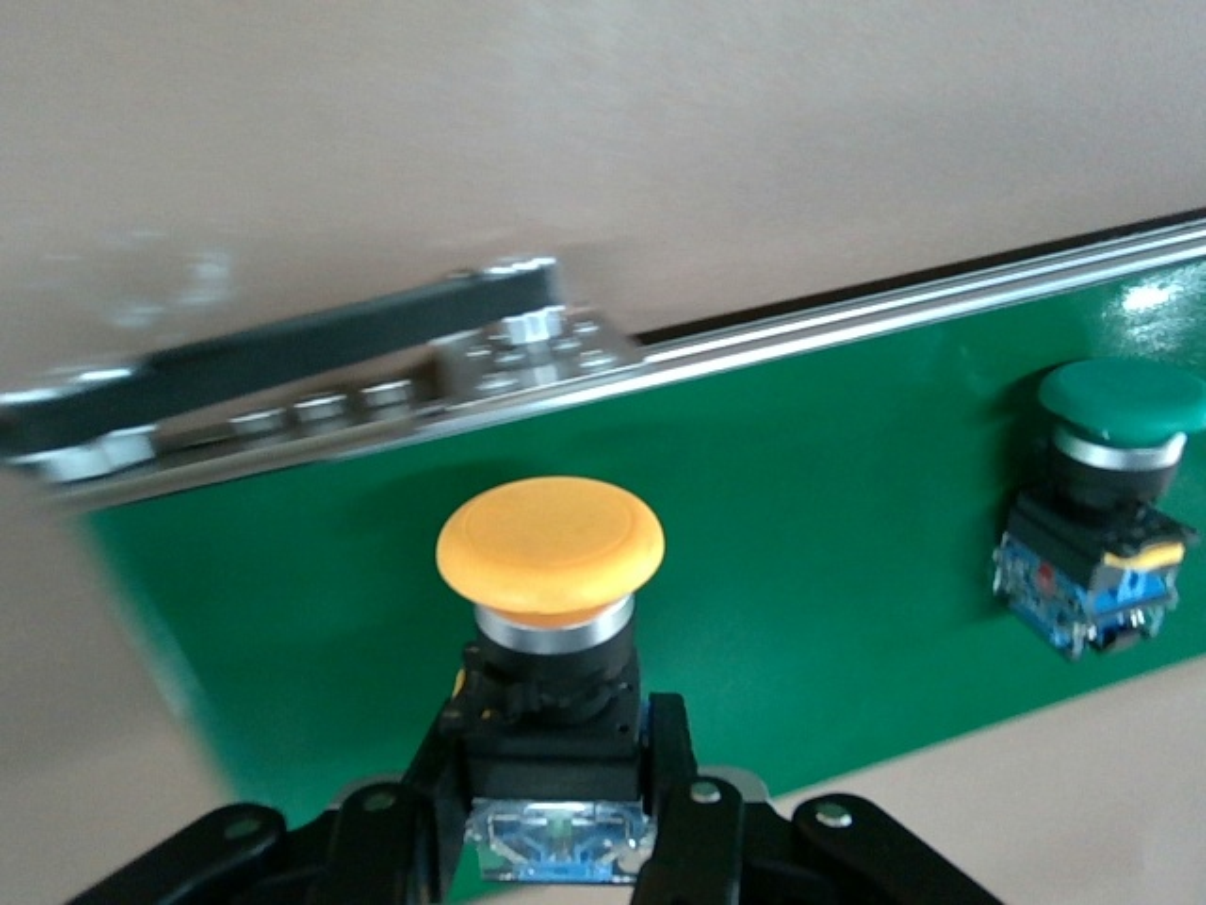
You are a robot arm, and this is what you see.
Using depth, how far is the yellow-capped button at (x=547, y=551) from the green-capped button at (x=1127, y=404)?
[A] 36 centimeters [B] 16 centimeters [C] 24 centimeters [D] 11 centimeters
B
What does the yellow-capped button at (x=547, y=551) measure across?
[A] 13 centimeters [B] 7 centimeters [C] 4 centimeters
C
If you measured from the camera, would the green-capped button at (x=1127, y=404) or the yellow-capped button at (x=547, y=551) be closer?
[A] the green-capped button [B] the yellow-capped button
B
